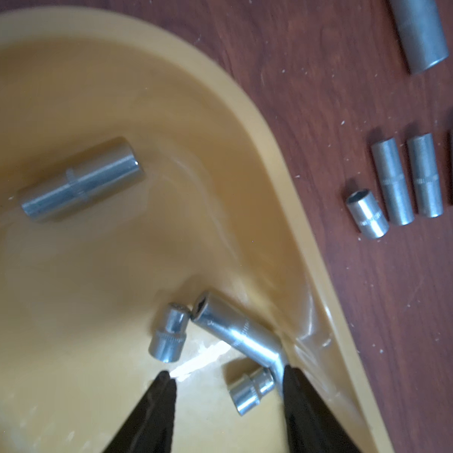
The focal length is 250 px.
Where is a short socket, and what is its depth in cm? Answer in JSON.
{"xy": [251, 389], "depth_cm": 13.7}
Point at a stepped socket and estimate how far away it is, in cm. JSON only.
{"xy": [81, 180], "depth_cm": 10.8}
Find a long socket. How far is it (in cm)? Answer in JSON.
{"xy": [236, 333], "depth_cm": 13.2}
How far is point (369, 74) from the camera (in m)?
0.142
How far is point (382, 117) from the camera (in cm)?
14.7
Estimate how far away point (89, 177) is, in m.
0.108
